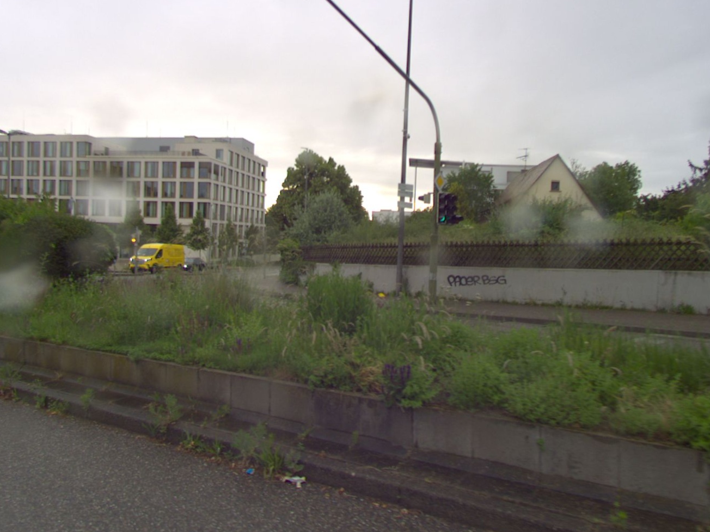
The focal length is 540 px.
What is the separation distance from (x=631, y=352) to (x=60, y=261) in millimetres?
12717

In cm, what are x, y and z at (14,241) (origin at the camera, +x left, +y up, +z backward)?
(598, 41, -919)

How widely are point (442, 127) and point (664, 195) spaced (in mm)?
50988

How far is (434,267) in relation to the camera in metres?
17.3

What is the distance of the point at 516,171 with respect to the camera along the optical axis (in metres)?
75.8

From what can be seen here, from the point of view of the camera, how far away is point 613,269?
1382 cm

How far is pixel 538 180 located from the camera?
49496 mm

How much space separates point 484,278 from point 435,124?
4.52 meters

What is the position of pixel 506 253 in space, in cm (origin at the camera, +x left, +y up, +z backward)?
(-429, 35, -1581)

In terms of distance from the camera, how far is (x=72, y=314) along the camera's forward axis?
6.71m

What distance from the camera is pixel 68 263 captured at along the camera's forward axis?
9520 millimetres

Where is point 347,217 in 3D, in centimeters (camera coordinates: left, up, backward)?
(39, 241, -2731)

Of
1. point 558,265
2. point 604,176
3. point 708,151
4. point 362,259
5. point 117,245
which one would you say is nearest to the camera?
point 117,245

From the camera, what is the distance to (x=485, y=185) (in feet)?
218

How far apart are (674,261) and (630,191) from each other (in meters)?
64.5

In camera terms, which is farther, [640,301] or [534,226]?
[534,226]

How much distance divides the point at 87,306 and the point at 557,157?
48470 millimetres

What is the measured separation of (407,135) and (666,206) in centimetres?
4177

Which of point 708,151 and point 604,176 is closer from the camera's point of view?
point 708,151

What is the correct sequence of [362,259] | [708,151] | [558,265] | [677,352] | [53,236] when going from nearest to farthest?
[53,236], [677,352], [558,265], [362,259], [708,151]

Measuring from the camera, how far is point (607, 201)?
68.7 m

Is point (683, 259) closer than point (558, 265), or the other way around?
point (683, 259)

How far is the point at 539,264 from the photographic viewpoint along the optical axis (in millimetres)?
15160
